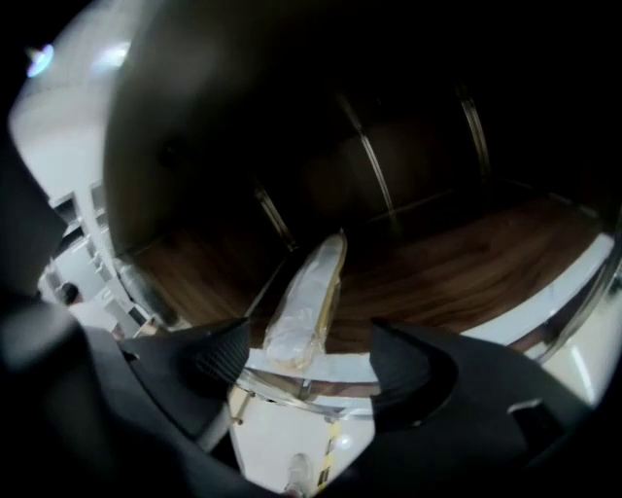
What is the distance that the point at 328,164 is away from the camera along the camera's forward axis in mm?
391

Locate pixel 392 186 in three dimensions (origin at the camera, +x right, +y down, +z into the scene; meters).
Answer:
(0.235, -0.174, 0.371)

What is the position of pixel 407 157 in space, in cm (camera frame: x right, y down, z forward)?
(26.9, -24.8, 32.3)

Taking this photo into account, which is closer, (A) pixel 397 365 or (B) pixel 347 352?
(A) pixel 397 365

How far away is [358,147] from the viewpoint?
34.8 cm

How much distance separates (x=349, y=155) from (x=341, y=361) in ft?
1.47

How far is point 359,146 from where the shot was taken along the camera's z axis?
0.35m

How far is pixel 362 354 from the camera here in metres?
0.11

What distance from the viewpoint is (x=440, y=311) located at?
0.343 ft

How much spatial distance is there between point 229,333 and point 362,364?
0.12 metres

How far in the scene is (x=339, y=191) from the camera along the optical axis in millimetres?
420

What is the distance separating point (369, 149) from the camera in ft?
1.12

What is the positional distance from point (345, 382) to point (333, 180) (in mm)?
444

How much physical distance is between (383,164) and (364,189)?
86 mm

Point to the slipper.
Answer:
[305,302]

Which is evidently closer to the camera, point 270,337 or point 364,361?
point 364,361

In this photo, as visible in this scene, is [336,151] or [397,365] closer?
[397,365]

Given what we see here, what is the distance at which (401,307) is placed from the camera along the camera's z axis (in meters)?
0.14
